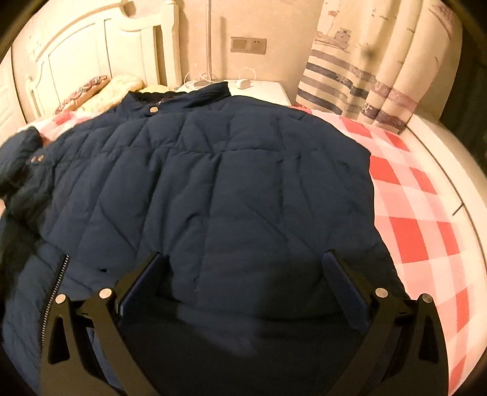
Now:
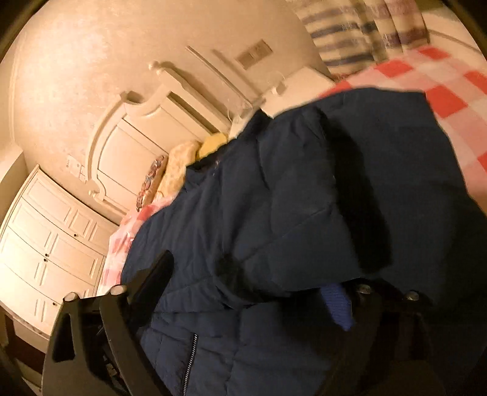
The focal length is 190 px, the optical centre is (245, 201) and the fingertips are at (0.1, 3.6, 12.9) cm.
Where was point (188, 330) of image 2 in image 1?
[59, 251]
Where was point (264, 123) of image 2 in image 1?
[220, 94]
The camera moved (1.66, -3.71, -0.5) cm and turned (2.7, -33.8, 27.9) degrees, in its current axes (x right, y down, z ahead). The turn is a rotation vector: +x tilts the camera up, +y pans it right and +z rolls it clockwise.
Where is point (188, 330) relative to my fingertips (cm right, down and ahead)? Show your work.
Same point in image 1: (59, 251)
Lens distortion: too large to triangulate
Estimated depth ~ 15.1 cm
Right of the camera ~ -5.7 cm
Down from the camera ~ 12.9 cm
From the fingertips = (right, down, depth) - fingertips = (-5.7, 12.9, 15.1) - (0.1, 3.6, 12.9) = (-5.8, 9.3, 2.2) cm
Between the fingers? no
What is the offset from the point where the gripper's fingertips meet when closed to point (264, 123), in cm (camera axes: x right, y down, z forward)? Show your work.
Same point in image 1: (220, 94)
Lens distortion: too large to triangulate
Estimated depth ~ 24.4 cm
Right of the camera ~ 2.6 cm
Down from the camera ~ -10.8 cm
From the fingertips = (right, down, depth) - fingertips = (2.6, -10.8, 24.4) - (0.1, 3.6, 12.9) = (2.5, -14.4, 11.5) cm
Between the fingers? no
